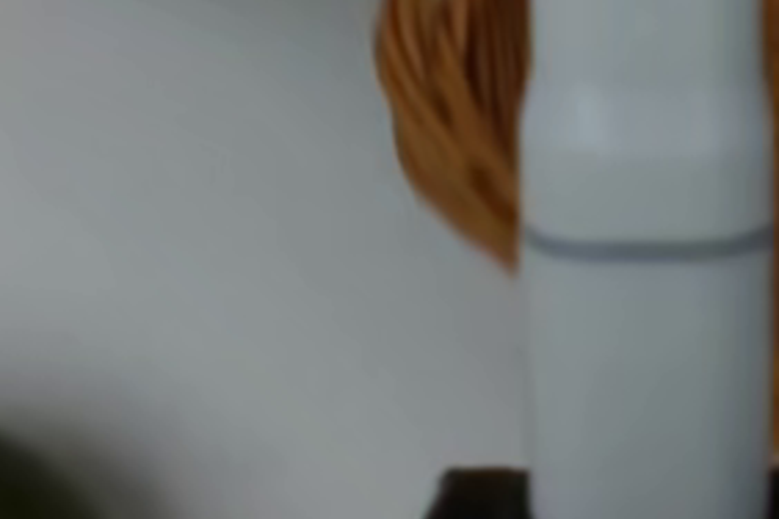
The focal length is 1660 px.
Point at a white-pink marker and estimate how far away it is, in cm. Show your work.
Pixel: (647, 131)
Edges: (523, 194), (772, 194)
Size in pixels = 772 − 523 = 249 px
Physical size ≈ 1.4 cm
Distance from the camera = focal length × physical size / size in pixels = 1660 × 1.4 / 249 = 9.3 cm
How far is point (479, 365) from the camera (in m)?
0.317
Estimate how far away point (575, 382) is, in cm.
9.5
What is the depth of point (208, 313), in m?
0.317
